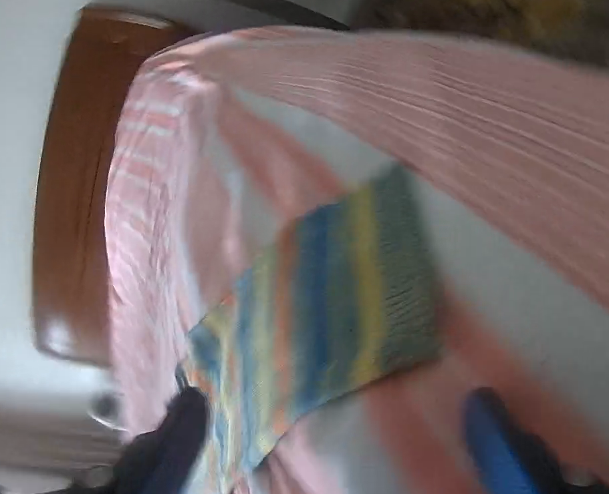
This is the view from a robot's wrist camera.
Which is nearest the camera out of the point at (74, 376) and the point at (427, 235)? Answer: point at (427, 235)
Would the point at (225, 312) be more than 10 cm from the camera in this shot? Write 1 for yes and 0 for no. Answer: 1
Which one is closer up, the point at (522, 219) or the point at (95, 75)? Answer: point at (522, 219)
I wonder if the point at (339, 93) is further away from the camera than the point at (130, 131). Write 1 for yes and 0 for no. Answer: 0
